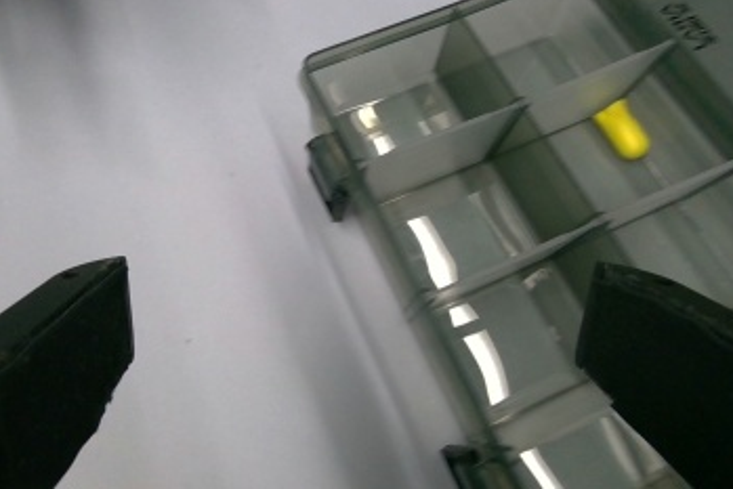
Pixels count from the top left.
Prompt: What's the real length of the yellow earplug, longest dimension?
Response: 24 mm

